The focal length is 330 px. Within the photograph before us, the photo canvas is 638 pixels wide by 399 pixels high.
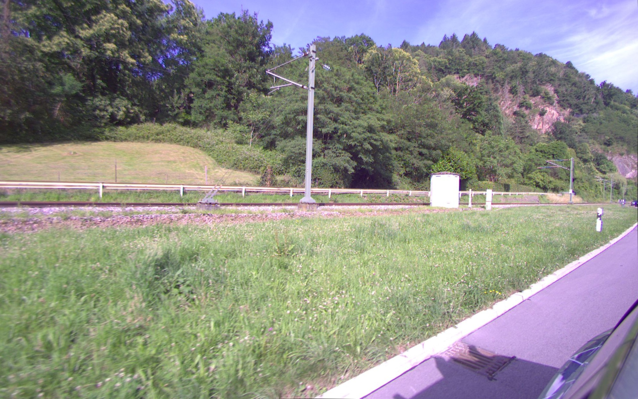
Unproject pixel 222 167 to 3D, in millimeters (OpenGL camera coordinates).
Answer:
(-9334, 2725, -33519)

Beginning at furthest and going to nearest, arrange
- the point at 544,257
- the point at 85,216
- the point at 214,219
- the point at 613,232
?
the point at 613,232
the point at 214,219
the point at 85,216
the point at 544,257

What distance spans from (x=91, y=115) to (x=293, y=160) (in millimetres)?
24477

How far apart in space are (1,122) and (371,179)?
1530 inches

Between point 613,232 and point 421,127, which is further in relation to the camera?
point 421,127

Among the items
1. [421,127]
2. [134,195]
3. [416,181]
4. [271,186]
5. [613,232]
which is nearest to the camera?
[613,232]

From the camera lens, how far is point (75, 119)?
37117mm

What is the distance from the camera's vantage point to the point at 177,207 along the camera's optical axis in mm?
12869

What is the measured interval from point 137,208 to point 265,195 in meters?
12.1

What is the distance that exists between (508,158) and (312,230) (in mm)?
62552

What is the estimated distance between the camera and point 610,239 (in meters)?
10.9

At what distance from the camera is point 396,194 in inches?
1327

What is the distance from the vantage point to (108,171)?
1022 inches

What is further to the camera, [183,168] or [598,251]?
[183,168]

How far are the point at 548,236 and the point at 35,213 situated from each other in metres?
14.3

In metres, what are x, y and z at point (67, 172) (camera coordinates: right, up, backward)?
(-17.94, 1.61, -23.99)

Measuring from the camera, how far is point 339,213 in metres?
15.7

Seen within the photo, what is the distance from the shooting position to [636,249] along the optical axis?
31.4 feet

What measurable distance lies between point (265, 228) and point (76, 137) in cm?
3738

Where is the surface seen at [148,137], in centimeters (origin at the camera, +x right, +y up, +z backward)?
(-2057, 696, -4073)

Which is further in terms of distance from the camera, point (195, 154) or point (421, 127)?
point (421, 127)

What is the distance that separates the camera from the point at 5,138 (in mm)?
31179

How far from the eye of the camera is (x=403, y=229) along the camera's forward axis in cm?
972
